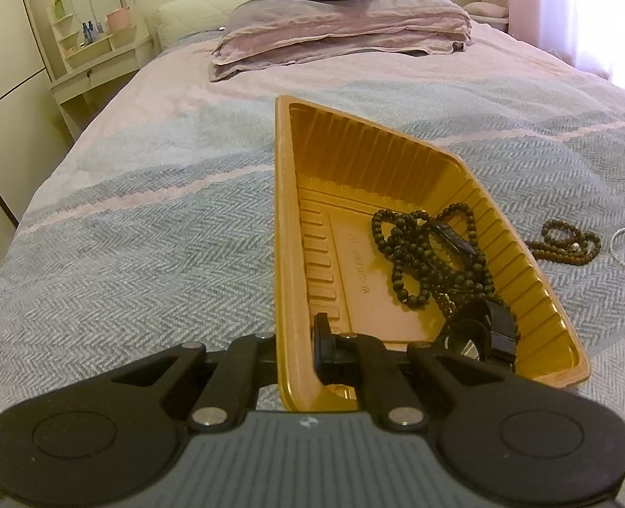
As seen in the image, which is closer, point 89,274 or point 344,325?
point 344,325

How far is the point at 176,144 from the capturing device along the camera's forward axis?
0.498m

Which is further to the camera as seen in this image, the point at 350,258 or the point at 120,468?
the point at 350,258

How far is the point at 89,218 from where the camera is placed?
40.0 cm

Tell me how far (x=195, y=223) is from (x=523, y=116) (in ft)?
1.785

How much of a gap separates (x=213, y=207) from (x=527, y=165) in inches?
15.31

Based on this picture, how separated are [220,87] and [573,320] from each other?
2.525 ft

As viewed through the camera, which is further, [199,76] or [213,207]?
[199,76]

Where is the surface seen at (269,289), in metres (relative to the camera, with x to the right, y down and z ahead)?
(-0.035, 0.029, 0.271)

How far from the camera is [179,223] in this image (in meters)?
0.368

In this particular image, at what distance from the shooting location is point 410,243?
0.270 metres

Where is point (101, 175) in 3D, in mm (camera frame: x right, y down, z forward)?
(-353, -128, 470)

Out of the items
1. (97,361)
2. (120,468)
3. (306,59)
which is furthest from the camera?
(306,59)

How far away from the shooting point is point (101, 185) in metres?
0.439

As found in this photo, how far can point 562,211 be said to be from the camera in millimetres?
299

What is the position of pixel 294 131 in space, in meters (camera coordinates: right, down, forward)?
(-0.016, -0.105, 0.273)

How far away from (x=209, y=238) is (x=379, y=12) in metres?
0.775

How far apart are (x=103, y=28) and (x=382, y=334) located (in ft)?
7.178

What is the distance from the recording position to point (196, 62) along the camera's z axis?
0.912 meters

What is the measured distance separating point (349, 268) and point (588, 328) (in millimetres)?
215

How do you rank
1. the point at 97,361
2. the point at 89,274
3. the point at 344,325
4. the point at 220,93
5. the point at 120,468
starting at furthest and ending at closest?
the point at 220,93 > the point at 89,274 > the point at 97,361 > the point at 344,325 > the point at 120,468

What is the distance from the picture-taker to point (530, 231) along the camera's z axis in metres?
0.290

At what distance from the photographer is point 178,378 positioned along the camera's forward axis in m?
0.070
